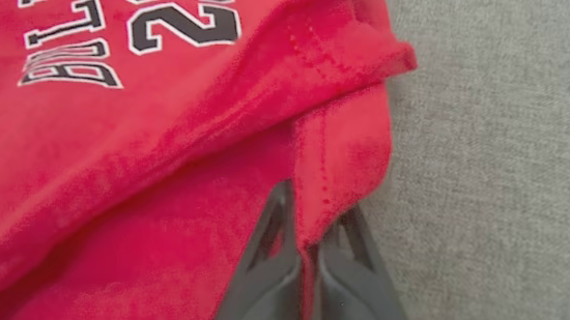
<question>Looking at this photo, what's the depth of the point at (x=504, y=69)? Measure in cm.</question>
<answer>The camera sees the point at (x=504, y=69) at a depth of 14.1cm.</answer>
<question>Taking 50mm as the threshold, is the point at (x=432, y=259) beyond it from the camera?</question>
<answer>yes</answer>
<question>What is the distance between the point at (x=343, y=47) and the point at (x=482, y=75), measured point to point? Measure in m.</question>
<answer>Between the point at (x=343, y=47) and the point at (x=482, y=75), the distance is 0.046m.</answer>
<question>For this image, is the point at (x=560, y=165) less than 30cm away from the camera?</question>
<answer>yes</answer>
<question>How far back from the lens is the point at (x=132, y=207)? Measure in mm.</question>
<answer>From where the picture was taken, the point at (x=132, y=207) is about 119mm away.</answer>
